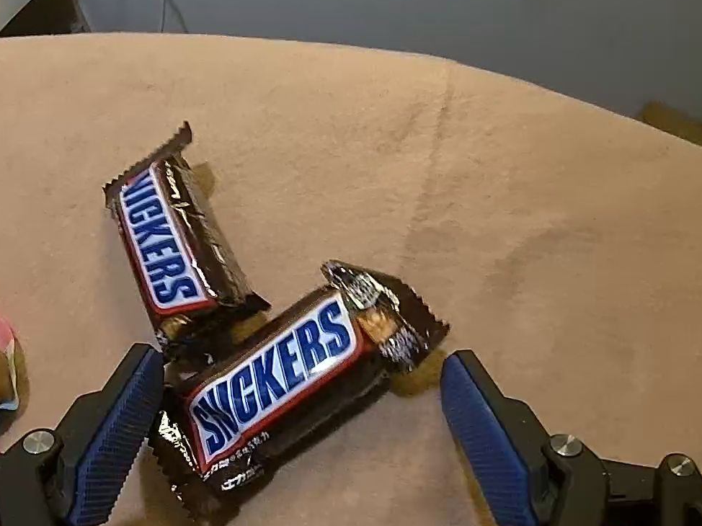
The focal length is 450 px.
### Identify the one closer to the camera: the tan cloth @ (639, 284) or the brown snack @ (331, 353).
the brown snack

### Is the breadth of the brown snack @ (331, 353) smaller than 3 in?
yes

